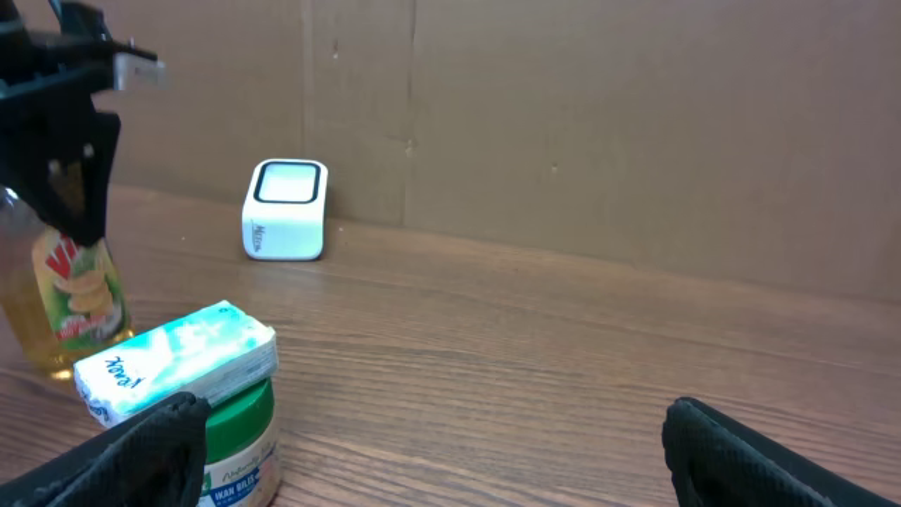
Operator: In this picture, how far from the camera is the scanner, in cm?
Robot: Roughly 51.7 centimetres.
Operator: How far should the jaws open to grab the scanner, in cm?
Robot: My estimate is 9.0 centimetres.
